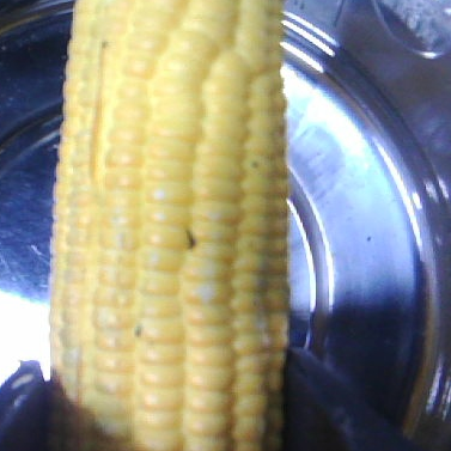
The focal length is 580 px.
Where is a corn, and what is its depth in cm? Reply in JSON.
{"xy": [169, 278], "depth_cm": 9.0}
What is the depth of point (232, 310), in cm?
9.2
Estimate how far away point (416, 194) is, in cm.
15.9
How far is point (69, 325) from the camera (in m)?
0.096
